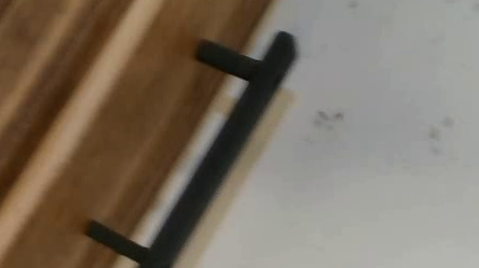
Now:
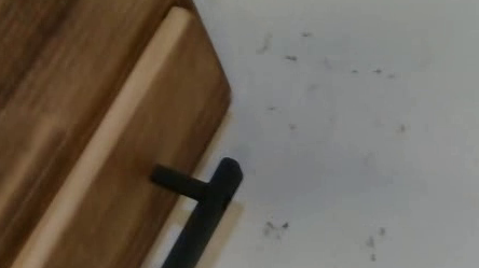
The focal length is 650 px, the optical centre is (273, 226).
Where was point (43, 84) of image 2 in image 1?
out of view
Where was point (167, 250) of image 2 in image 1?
[209, 139]
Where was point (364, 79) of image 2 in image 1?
out of view
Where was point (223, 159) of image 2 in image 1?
[279, 34]
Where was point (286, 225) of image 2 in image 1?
[340, 115]
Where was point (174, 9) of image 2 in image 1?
out of view
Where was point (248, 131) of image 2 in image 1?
[303, 10]
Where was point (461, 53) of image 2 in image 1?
out of view
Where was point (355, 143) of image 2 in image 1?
[424, 27]
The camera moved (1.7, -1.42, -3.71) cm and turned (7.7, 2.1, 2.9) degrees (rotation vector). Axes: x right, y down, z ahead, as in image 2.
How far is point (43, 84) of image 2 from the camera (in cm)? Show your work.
Match in image 1: out of view, so can't triangulate
Depth ~ 38.7 cm
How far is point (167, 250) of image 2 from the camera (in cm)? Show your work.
Match in image 1: (209, 139)
Lens distortion: small
Corrected for the turn = (209, 139) rotated by (-7.7, -2.1, -2.9) degrees = (183, 231)
Shift in y = 231 - 250 = -19 px
Pixels from centre = 231 - 226 = 5 px
Depth = (focal length * move down - pixels from centre * move ahead) / shift = (650 * (-1.42) - 5 * (-3.71)) / (-19) = (-923 - (-18.55)) / (-19) = -904.45 / (-19) = 47.6 cm
